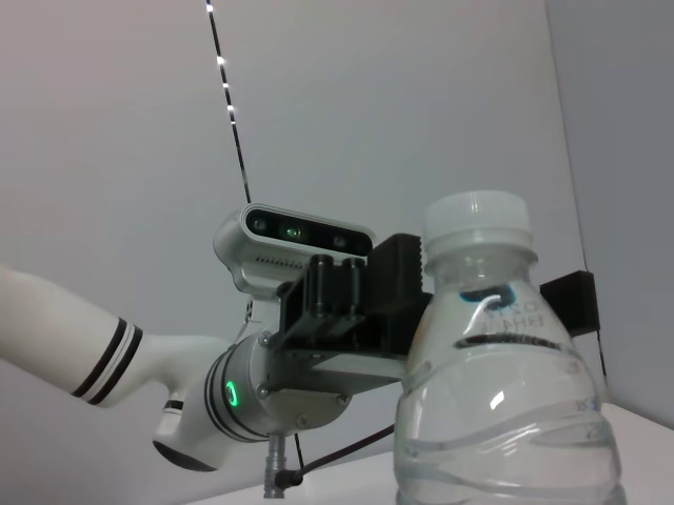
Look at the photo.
what depth is point (639, 316) at
Answer in a sentence.
Answer: The z-distance from the camera to point (639, 316) is 73.0 centimetres.
distance camera point (153, 275)
Answer in a sentence.
Answer: The image puts point (153, 275) at a depth of 73.4 centimetres.
If I'm looking through this camera, how far away is point (73, 73)? Answer in a sentence.
Answer: Along the camera's viewing axis, point (73, 73) is 70.5 centimetres out.
What's the depth of point (200, 284) in this frame? Answer in a sentence.
Answer: The camera sees point (200, 284) at a depth of 74.5 centimetres.
Tell me the distance from the viewpoint to point (13, 432). Answer in a sentence.
Answer: Relative to the camera, point (13, 432) sits at a depth of 70.9 centimetres.
how far away is point (145, 269) from the camera in this shot
Answer in a sentence.
Answer: Looking through the camera, point (145, 269) is about 73.2 centimetres away.
